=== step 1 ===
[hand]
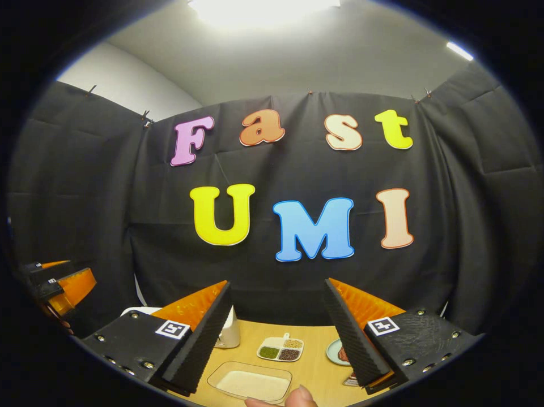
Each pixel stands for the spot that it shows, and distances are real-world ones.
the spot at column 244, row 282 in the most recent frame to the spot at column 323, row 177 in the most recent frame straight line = 67.7 centimetres
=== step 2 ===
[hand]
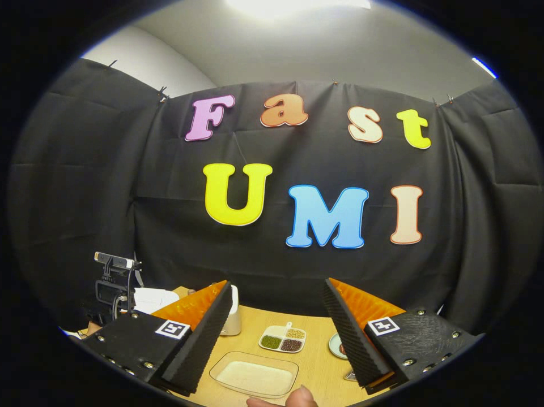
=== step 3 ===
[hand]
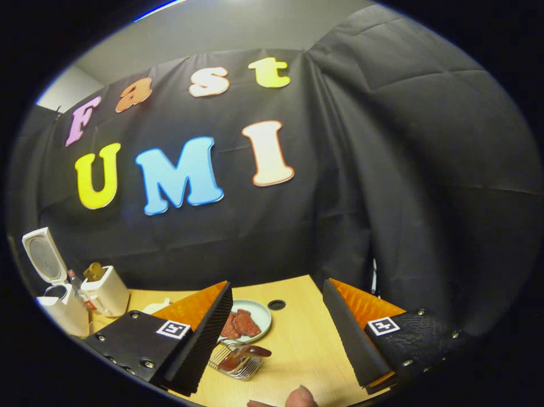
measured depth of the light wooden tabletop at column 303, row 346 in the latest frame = 28.7 centimetres
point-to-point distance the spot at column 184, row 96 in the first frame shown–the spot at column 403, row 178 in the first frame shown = 298.2 centimetres
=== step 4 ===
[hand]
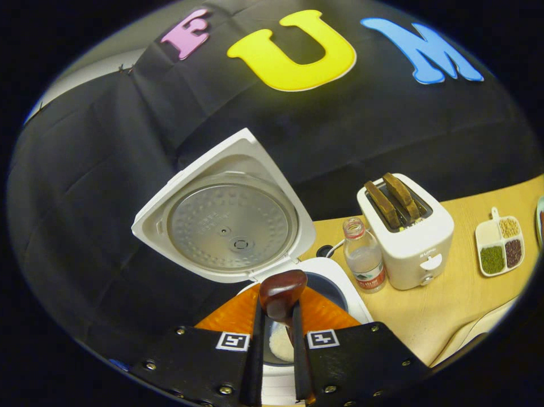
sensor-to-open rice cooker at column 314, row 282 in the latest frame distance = 27.5 centimetres
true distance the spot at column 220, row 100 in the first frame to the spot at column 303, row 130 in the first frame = 245.8 centimetres
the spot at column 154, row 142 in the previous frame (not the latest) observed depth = 63.8 centimetres
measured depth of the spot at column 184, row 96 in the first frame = 212.6 centimetres
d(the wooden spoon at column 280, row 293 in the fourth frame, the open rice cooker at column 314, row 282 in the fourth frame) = 21.2 centimetres
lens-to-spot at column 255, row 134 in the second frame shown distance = 83.1 centimetres
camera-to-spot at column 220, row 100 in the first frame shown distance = 252.3 centimetres
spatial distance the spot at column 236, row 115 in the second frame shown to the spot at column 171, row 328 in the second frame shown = 99.2 centimetres
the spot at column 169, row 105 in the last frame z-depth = 50.9 centimetres
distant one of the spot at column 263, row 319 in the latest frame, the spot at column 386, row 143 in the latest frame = the spot at column 386, row 143 in the latest frame
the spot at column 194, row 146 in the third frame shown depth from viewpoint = 67.9 centimetres
